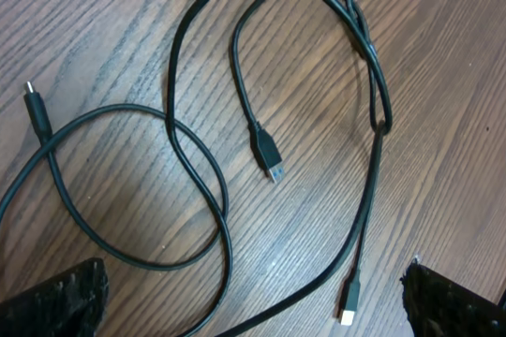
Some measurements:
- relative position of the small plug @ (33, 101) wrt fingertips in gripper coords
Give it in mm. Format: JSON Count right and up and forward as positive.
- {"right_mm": -133, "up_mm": 30, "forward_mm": 106}
